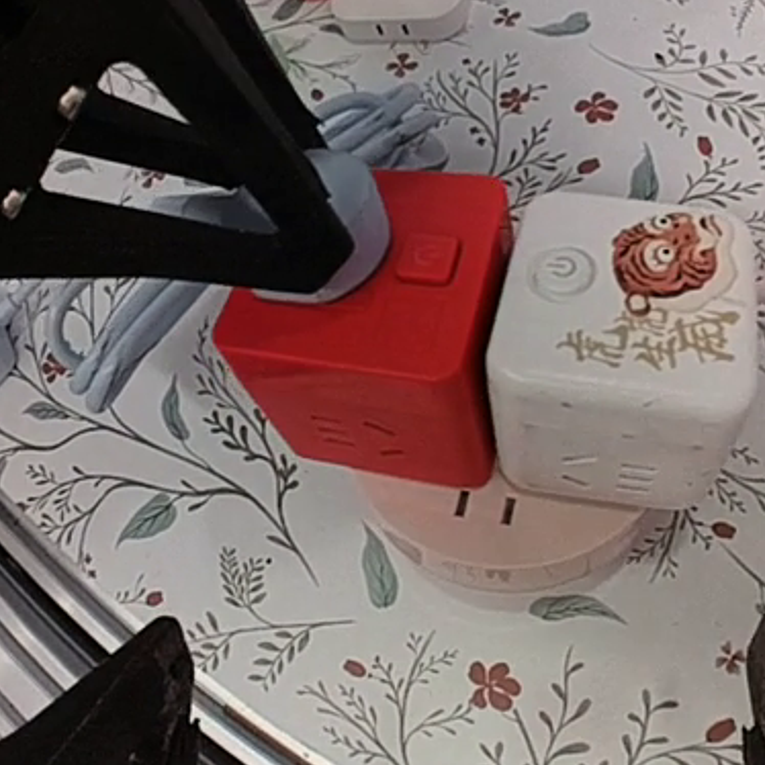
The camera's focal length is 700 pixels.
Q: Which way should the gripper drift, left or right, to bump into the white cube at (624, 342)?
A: right
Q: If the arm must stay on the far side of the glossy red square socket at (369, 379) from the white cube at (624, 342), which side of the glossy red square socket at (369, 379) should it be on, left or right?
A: left
